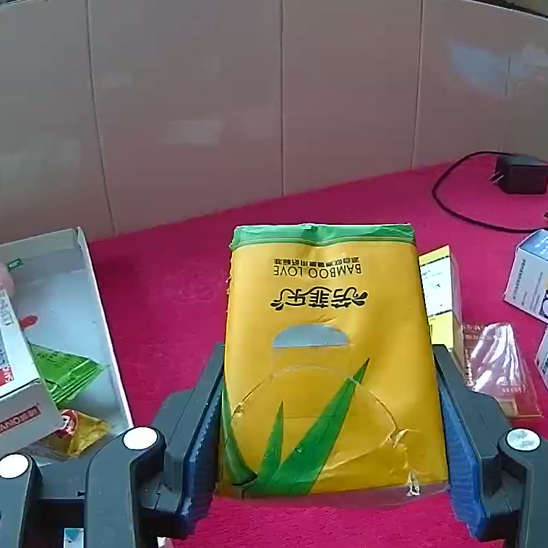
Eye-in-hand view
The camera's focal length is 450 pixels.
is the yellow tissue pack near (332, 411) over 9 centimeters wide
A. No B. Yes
A. No
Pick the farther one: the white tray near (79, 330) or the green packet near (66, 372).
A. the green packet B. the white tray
B. the white tray
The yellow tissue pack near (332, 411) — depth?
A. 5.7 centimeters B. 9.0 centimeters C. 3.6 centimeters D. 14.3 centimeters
B. 9.0 centimeters
